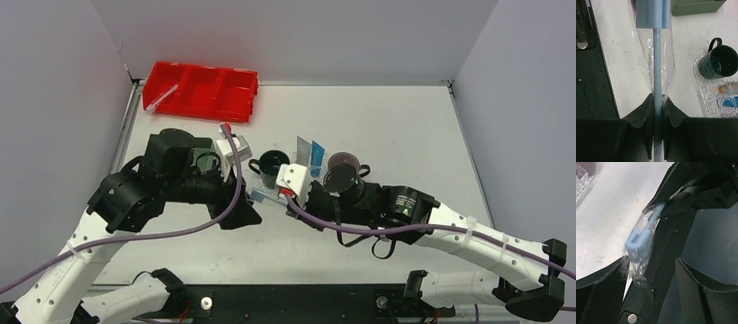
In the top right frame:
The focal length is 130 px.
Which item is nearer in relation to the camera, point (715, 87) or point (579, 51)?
point (579, 51)

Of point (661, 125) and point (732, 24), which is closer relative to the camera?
point (661, 125)

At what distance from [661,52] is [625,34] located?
36.0cm

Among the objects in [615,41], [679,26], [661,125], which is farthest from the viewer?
[679,26]

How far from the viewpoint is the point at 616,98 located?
1.288 ft

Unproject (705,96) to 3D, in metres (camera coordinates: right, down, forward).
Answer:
(0.156, 0.049, 0.423)

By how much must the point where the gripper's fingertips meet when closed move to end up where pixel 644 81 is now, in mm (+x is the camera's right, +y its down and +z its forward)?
(-39, -18, 259)

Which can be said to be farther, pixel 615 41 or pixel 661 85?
pixel 615 41

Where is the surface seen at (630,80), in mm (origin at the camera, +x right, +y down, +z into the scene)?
(-80, -1, 404)

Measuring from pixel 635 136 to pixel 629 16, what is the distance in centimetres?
45.7

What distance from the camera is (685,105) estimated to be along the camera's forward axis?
1.353 feet

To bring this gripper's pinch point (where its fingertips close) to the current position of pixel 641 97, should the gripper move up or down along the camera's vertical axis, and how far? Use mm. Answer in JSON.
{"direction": "down", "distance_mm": 30}

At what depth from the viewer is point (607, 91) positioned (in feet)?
1.281

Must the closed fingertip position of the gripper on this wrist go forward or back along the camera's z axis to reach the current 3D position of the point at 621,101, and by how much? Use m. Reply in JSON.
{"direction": "forward", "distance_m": 0.243}

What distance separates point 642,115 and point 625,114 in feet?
1.060

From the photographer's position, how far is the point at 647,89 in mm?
407

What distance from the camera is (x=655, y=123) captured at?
107mm

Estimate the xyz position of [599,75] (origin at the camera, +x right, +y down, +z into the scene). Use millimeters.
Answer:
(-168, -16, 394)

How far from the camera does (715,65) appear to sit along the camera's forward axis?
428mm

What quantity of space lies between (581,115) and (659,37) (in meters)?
0.372

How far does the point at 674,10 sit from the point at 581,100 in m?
0.396

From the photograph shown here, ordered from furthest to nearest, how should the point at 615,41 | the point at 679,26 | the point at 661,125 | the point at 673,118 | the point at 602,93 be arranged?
the point at 679,26 > the point at 615,41 > the point at 602,93 > the point at 661,125 > the point at 673,118

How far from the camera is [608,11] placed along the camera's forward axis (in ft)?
1.401

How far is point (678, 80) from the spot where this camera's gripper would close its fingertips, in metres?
0.280

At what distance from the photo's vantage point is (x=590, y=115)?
37.6cm

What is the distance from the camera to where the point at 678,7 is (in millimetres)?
403

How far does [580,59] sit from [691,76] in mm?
341
